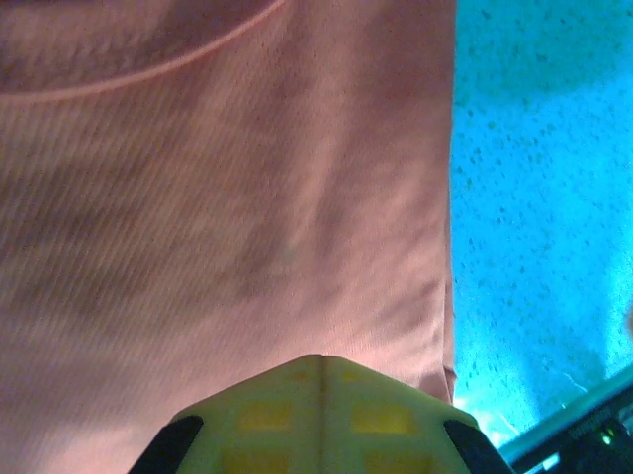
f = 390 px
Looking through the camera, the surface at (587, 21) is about 6 inches away.
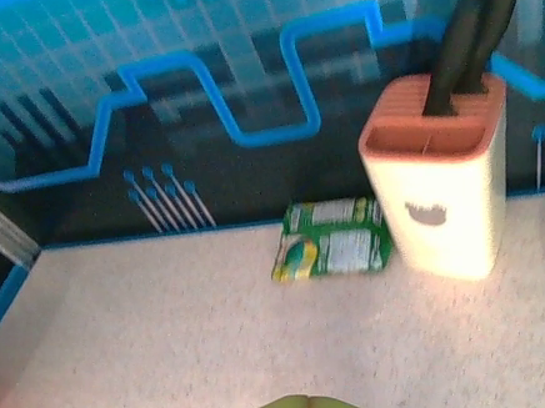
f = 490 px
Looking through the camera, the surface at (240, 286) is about 28 inches away.
